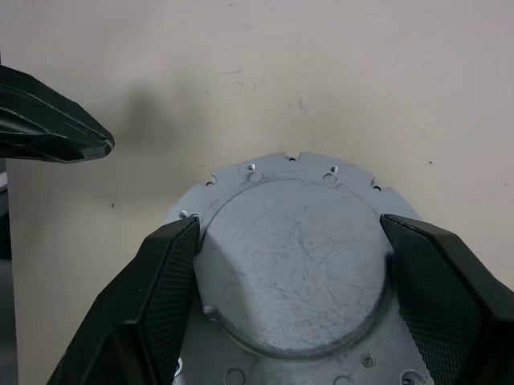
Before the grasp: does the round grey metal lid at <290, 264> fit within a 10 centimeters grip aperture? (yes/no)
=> yes
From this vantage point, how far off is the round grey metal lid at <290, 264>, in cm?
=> 8.9 centimeters
